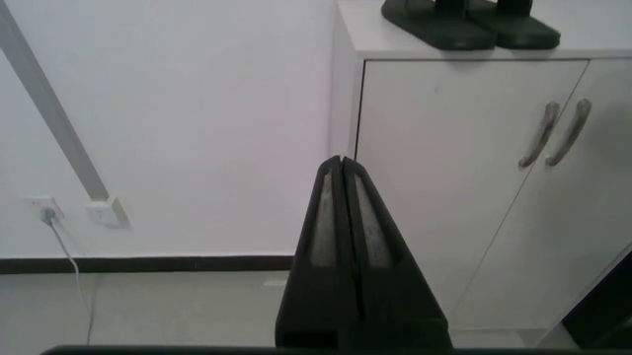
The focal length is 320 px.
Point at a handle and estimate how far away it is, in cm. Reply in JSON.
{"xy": [585, 105], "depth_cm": 34.1}
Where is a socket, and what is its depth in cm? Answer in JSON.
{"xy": [38, 202], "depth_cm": 72.5}
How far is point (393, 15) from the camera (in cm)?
36.1
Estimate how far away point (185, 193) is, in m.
0.73
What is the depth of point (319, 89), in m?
0.59
